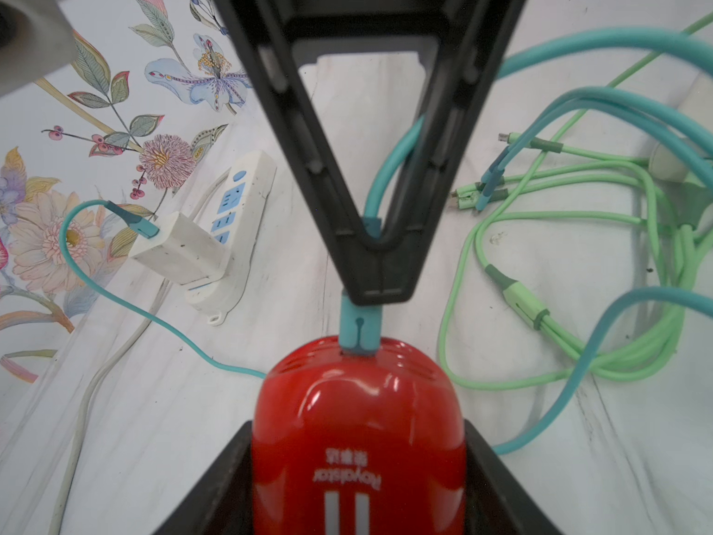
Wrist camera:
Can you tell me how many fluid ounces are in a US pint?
16 US fluid ounces

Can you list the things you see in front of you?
I see a glossy red device, a white power strip with a charger plugged in, and several teal and green cables on a white surface.

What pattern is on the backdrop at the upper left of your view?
It has a colourful floral pattern of flowers, leaves and stems on a white background.

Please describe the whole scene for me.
I'm looking at a white, marble-like surface with a shiny red device close to my black gripper. A power strip with a white charger sits to the left, and green and teal cables are looped on the right. A colourful patterned backdrop fills the upper left.

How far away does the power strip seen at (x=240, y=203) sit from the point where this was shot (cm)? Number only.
33.0

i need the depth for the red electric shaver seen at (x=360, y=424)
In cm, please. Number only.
6.4

